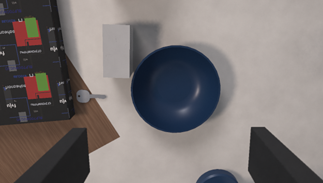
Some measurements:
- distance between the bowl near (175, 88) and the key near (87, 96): 0.158 meters.
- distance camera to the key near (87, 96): 0.480 meters.
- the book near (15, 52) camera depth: 0.434 meters.
